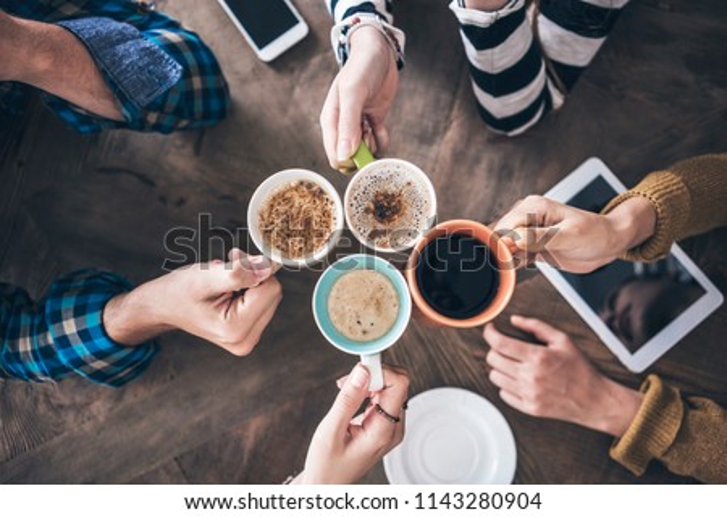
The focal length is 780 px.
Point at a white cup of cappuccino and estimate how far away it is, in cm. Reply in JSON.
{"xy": [388, 202], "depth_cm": 76.5}
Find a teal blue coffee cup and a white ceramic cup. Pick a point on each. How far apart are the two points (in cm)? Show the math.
Teal blue coffee cup: pixel (362, 346), depth ≈ 74.7 cm
White ceramic cup: pixel (390, 168), depth ≈ 75.7 cm
Offset across the image ≈ 17.3 cm
Depth offset = 75.7 − 74.7 = 1.0 cm
Distance = √(offset across the image² + depth offset²) = √(17.3² + 1.0²) = 17.3 cm
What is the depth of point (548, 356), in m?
0.844
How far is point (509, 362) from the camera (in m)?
0.848
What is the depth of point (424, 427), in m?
0.843
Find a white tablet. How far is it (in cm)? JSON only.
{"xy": [630, 286], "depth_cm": 86.0}
